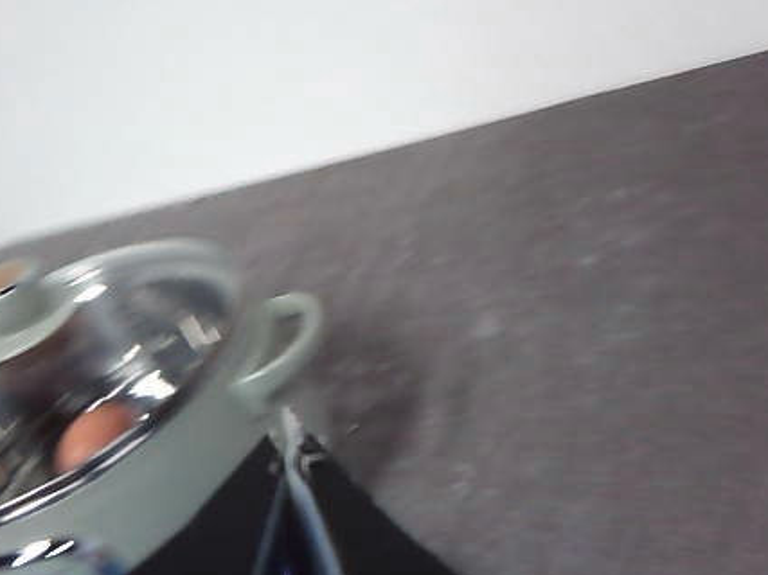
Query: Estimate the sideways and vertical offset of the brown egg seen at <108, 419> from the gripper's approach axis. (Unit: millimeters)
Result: Go 106 millimeters to the left and 169 millimeters down.
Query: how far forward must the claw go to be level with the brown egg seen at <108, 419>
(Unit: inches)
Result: 12.0 inches along the approach axis.
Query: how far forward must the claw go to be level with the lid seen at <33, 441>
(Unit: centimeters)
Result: Close to 31.5 centimeters.
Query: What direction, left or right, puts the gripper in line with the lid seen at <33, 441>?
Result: It's left for the lid seen at <33, 441>.
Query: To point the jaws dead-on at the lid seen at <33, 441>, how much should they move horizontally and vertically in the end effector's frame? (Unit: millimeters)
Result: To center the lid seen at <33, 441> on the tool axis, the gripper moves 156 millimeters to the left and 190 millimeters down.
